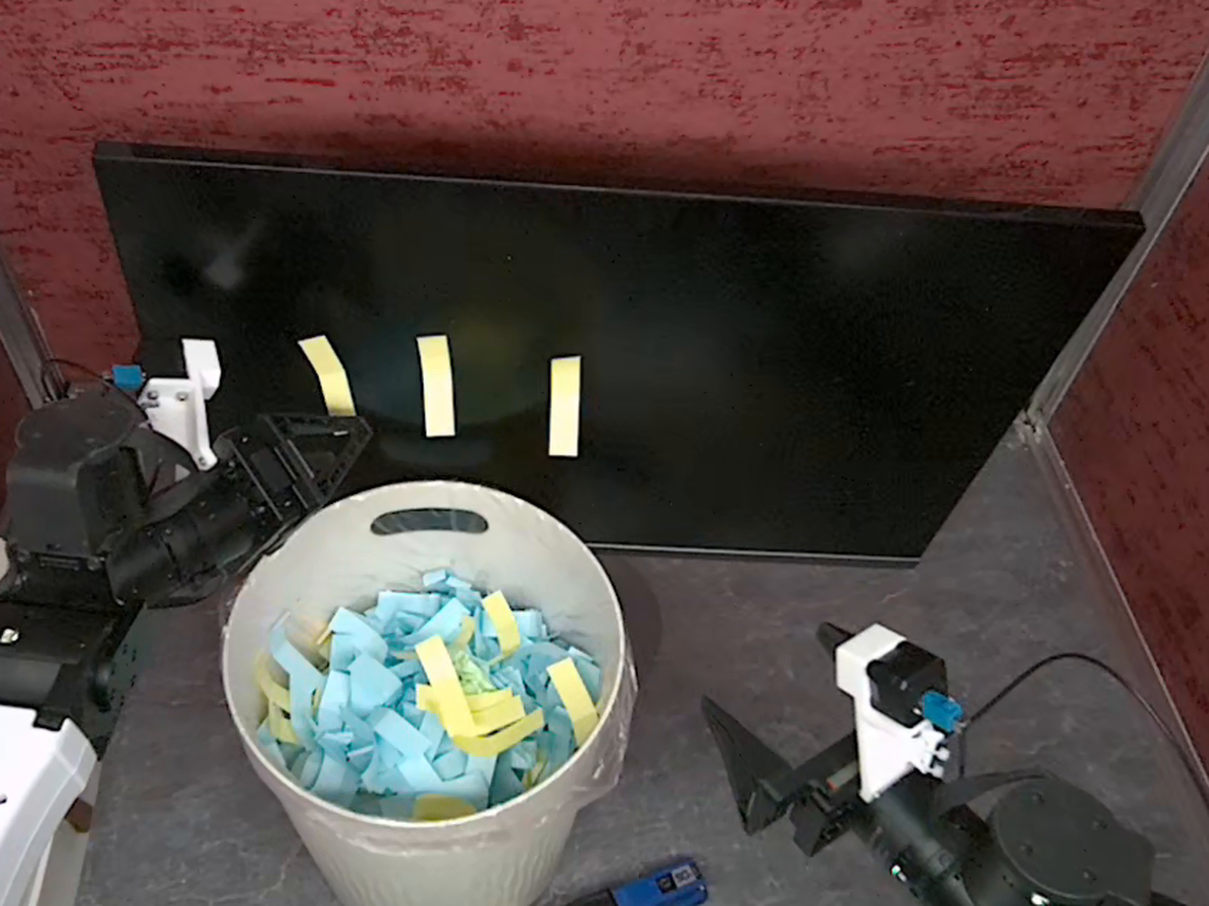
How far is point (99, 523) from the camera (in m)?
0.530
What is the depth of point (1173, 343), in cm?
104.1
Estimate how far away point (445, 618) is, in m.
0.765
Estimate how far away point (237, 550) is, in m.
0.621
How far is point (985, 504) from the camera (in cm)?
114.5
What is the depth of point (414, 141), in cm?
100.3
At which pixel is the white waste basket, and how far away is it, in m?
(497, 875), 0.712 m
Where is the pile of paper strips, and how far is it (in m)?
(437, 697), 0.717 m
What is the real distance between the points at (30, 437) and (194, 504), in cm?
10.0
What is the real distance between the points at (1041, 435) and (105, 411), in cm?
113.8
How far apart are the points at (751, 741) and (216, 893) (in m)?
0.503
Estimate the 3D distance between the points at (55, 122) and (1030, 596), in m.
1.074
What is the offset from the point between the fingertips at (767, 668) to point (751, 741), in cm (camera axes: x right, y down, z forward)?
-2.4, 3.2, -5.9
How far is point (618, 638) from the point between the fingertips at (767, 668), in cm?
9.5
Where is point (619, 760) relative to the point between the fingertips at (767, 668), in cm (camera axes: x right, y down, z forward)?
-9.1, 6.3, 1.9
